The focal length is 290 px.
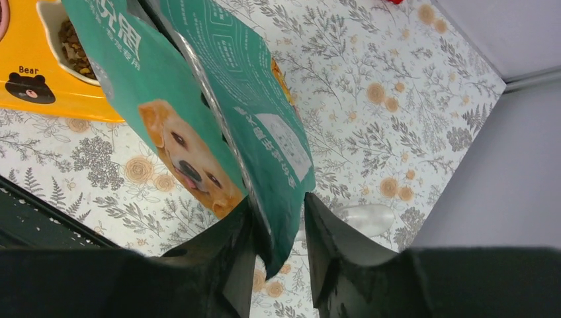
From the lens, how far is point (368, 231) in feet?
1.724

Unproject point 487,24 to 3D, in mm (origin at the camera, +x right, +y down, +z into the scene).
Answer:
(414, -278, 572)

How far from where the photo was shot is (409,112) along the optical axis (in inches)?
22.27

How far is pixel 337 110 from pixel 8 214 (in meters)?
0.524

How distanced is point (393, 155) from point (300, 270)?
281 mm

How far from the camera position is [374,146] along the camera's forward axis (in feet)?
1.789

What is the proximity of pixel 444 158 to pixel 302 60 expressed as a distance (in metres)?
0.357

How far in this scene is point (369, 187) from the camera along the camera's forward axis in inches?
21.41

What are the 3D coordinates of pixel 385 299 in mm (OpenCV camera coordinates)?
(14, 18, 38)

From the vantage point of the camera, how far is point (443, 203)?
589mm

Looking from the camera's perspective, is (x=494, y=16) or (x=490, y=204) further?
(x=494, y=16)

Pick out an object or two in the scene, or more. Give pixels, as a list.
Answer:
- pouch (198,93)
- clear plastic scoop (361,218)

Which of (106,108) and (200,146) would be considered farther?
(106,108)

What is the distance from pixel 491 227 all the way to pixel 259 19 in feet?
1.742

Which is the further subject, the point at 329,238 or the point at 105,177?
the point at 105,177

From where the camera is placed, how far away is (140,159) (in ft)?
1.429

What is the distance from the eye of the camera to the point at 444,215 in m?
0.576

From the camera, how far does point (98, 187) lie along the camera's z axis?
0.421 meters
